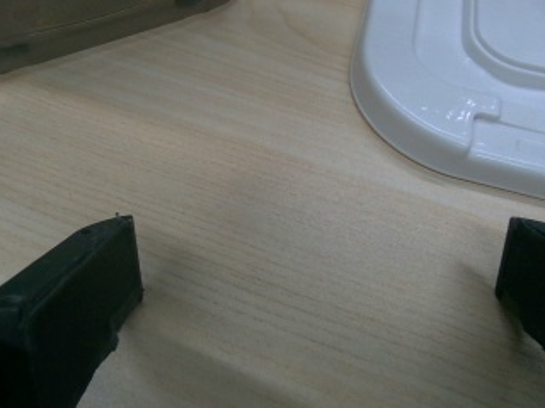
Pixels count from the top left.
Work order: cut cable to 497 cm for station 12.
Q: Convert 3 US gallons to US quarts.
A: 12 quarts
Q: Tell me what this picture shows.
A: Two dark gripper fingers are above a light wood-grain surface, with a glossy white plastic object at the upper right and part of a brownish object at the upper left.
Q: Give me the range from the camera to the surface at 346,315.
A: 0.09m
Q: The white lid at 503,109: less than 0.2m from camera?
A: Yes
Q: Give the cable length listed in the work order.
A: The cable length listed is 497 cm.
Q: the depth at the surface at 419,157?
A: 0.11m
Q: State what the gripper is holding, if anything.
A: Nothing; it's empty
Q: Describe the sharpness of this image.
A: Slightly soft and grainy
